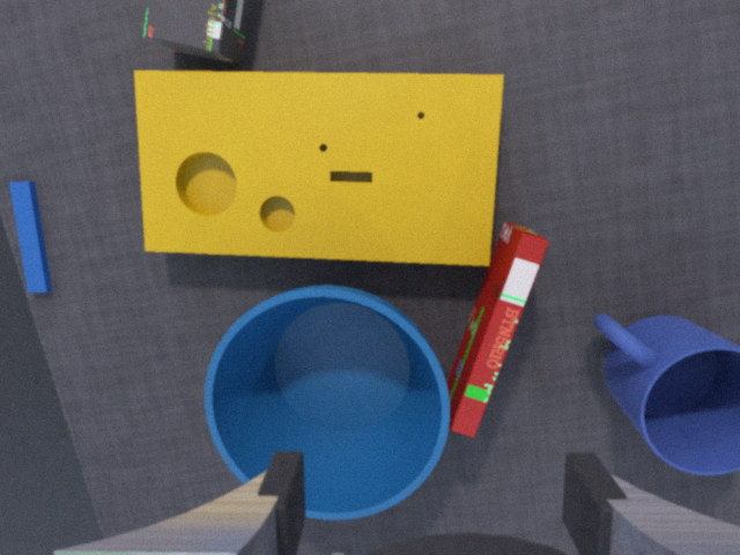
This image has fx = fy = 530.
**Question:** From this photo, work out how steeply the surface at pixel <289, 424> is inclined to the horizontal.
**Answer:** 64°.

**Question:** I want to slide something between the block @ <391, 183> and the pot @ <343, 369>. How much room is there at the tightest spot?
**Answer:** 1.6 cm.

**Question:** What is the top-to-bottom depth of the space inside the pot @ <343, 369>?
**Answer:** 6.4 cm.

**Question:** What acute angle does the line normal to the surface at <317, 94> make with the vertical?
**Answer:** 0°.

